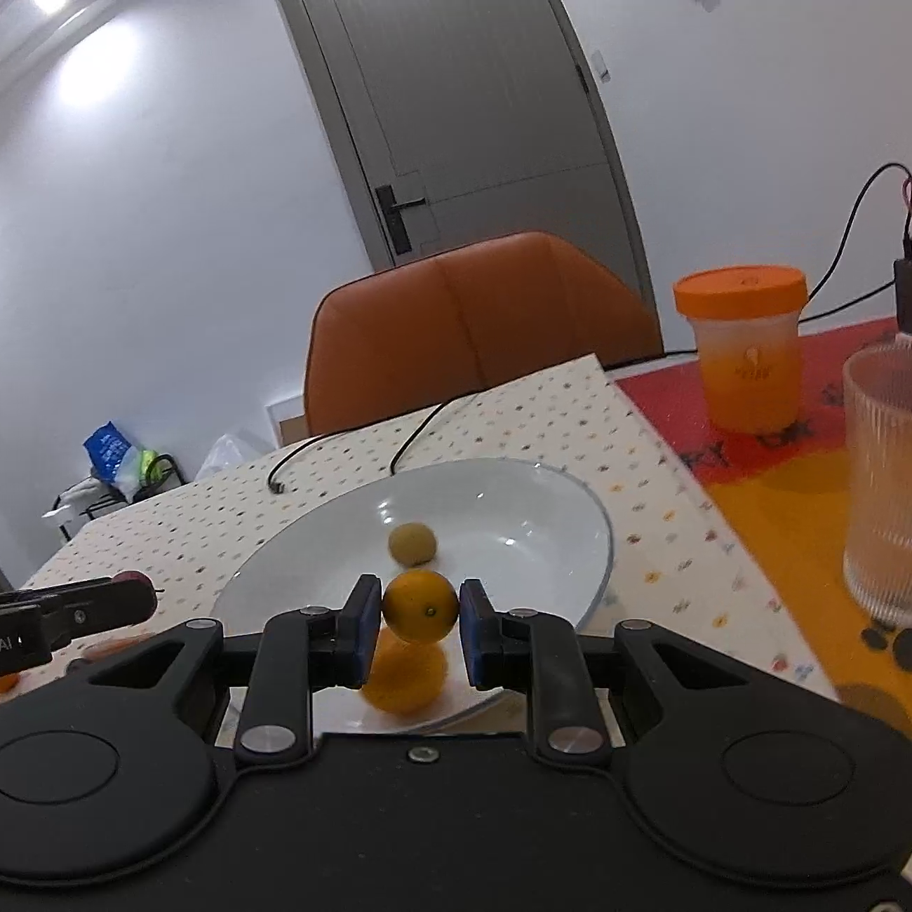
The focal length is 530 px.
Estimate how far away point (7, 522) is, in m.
2.147
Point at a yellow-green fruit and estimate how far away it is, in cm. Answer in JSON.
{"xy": [410, 543], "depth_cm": 29.3}
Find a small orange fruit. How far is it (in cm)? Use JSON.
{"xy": [406, 673], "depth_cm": 19.1}
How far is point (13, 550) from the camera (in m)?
2.207
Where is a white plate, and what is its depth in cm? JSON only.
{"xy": [519, 527], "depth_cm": 28.8}
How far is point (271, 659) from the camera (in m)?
0.078
